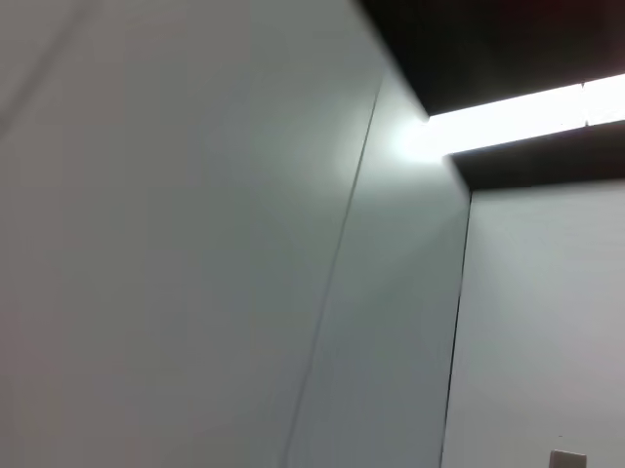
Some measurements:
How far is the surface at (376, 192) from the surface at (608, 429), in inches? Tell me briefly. Around 17.7 inches.
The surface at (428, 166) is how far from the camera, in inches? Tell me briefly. That's 40.2 inches.
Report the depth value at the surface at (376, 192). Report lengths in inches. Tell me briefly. It's 33.1 inches away.
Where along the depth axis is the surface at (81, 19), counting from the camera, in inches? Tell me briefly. Estimated at 17.9 inches.
